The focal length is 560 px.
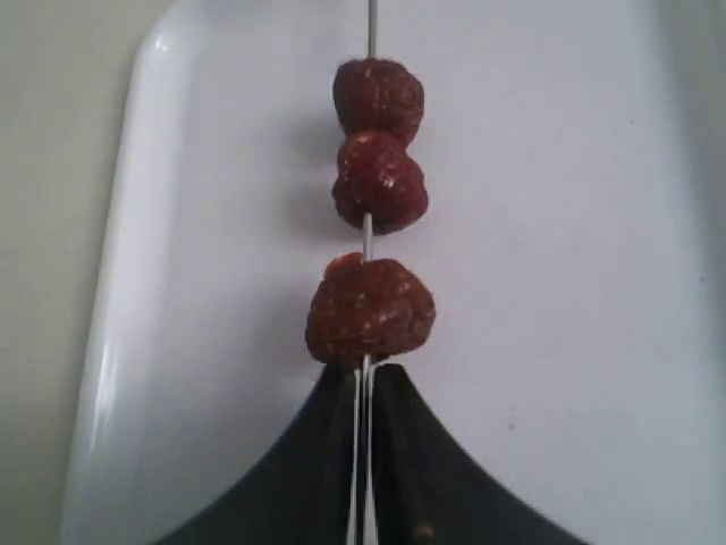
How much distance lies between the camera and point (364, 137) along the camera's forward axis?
0.124m

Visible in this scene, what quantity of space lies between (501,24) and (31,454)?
203 millimetres

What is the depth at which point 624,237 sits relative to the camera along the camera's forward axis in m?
0.135

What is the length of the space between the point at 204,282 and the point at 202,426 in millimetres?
44

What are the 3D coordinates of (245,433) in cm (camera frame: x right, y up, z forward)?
(-3.3, -5.1, 15.8)

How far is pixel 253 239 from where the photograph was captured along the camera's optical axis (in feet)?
0.574

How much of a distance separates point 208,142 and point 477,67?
0.305 feet

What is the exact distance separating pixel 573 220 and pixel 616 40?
0.051 m

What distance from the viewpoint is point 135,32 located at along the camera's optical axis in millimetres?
230

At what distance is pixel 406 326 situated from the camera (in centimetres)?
10.8

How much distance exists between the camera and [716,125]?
0.439 feet

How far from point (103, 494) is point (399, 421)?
0.118 m

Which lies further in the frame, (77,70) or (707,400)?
(77,70)

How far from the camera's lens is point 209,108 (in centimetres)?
19.8

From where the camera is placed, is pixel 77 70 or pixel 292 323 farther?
pixel 77 70

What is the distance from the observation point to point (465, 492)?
0.237 feet

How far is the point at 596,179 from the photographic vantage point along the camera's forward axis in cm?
14.1

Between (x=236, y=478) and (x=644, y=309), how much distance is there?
114 mm

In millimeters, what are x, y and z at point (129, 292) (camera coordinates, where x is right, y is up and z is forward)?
(-75, -14, 181)

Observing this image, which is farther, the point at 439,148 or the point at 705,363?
the point at 439,148

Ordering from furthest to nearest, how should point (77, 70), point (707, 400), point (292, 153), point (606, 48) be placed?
point (77, 70), point (292, 153), point (606, 48), point (707, 400)

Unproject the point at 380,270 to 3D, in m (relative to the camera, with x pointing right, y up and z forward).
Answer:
(0.004, -0.004, 0.111)

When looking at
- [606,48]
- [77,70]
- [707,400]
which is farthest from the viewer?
[77,70]
